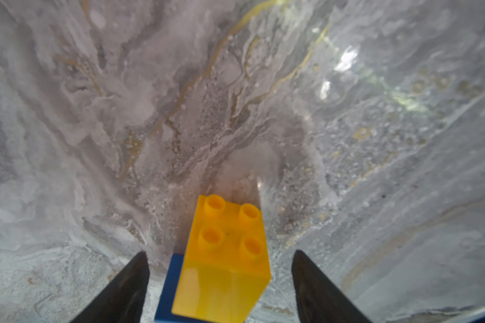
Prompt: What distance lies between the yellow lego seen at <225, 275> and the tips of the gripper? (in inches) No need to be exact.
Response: about 1 in

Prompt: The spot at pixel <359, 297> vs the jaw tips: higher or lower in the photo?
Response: lower

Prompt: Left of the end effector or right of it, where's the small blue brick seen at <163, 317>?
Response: left

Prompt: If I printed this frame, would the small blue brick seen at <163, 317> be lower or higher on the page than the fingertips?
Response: lower

